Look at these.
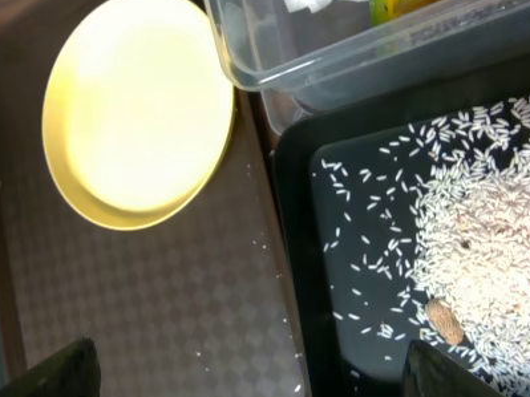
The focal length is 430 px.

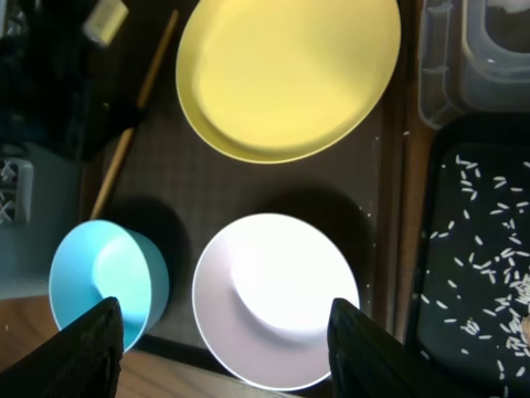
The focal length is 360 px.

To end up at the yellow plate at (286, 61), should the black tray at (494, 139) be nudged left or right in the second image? Left
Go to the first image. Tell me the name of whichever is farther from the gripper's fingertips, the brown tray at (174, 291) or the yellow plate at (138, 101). The yellow plate
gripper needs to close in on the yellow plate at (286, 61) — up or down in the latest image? Up
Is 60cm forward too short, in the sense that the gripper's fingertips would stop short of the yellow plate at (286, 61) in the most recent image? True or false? False
